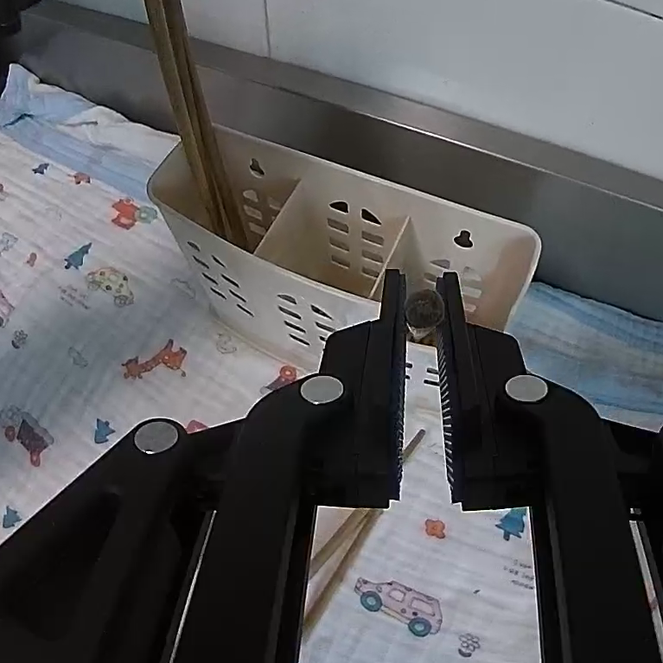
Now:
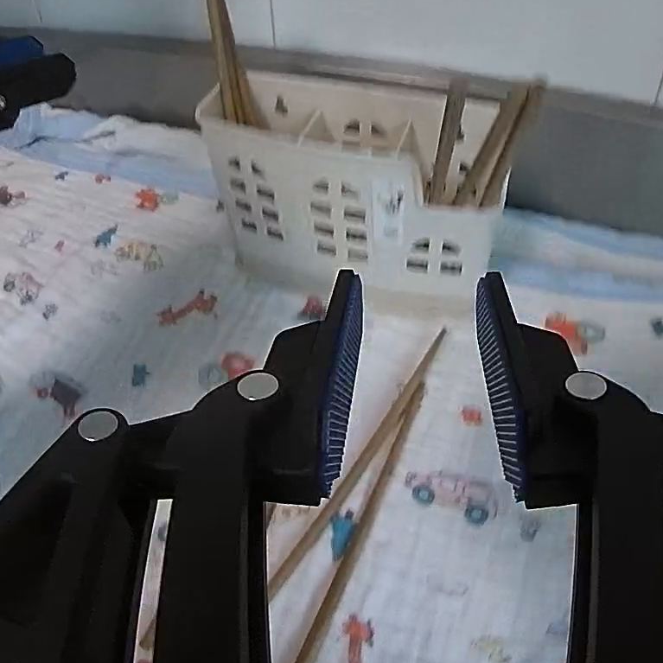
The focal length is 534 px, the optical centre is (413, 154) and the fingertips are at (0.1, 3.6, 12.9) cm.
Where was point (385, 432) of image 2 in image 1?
[344, 536]
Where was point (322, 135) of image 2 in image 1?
[303, 211]
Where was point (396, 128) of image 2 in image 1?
[391, 220]
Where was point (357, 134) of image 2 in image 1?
[345, 215]
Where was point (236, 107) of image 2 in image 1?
[205, 165]
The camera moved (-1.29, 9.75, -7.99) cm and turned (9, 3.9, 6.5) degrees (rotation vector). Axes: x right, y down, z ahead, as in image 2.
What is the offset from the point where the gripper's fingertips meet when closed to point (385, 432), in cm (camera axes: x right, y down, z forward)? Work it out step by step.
In image 1: (344, 536)
Lens distortion: too large to triangulate
Depth ≈ 29.2 cm
Right of the camera ≈ -1.7 cm
Down from the camera ≈ 16.9 cm
From the fingertips = (right, down, depth) − fingertips = (-1.7, 16.9, 29.2) − (0.1, 3.6, 12.9) = (-1.8, 13.3, 16.3) cm
Would closing now pinch that exact spot? no
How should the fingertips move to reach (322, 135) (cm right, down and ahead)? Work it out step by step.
In image 1: (303, 211)
Lens distortion: small
Corrected for the turn = (303, 211) rotated by (-9, -3.9, -6.5) degrees = (273, 315)
Shift in y = 315 − 135 = 180 px
Pixels from centre = 315 − 154 = 161 px
Depth = (focal length × move down − pixels from centre × move ahead) / shift = (534 × 9.75 − 161 × (-7.99)) / 180 = (5206.5 − (-1286.39)) / 180 = 6492.89 / 180 = 36.1 cm
Right of the camera = (x − centre x) × depth / focal length = (322 − 413) × 36.1 / 534 = -6.2 cm
Down from the camera = (y − centre y) × depth / focal length = (135 − 154) × 36.1 / 534 = -1.3 cm
From the fingertips = (right, down, depth) − fingertips = (-6.2, -1.3, 36.1) − (0.1, 3.6, 12.9) = (-6.3, -4.9, 23.2) cm
Would closing now pinch that exact spot? no
